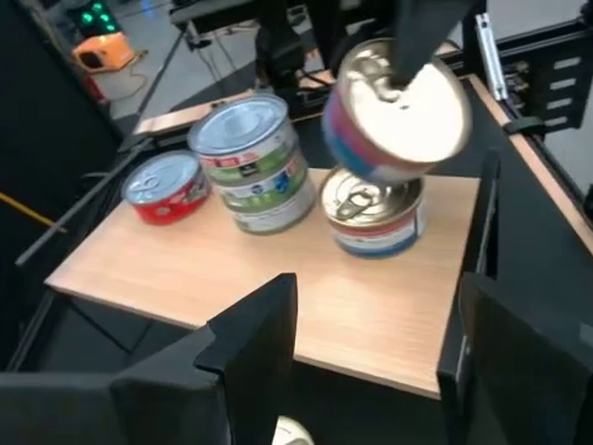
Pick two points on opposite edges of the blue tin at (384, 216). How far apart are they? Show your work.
Actual span ≈ 8.0 cm
Edge pixels: (322, 208), (424, 221)
Apparent span = sqrt((424 - 322)^2 + (221 - 208)^2) = 103 px
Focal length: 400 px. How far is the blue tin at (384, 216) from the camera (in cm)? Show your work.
Distance from the camera = focal length * actual span / apparent span = 400 * 8.0 / 103 = 31.1 cm
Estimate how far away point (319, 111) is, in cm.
79.3
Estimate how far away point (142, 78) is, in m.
3.798
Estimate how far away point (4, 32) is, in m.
1.543
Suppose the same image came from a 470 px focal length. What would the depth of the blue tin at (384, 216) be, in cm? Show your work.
Distance from the camera = focal length * actual span / apparent span = 470 * 8.0 / 103 = 36.5 cm
